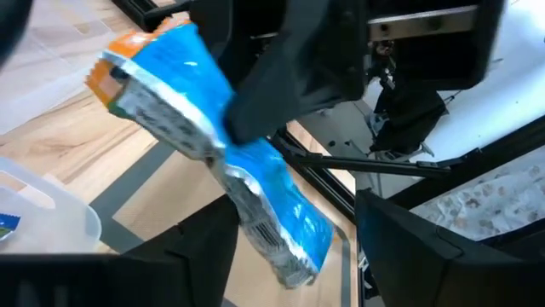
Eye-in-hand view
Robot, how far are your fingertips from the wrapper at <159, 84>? 6.6 cm
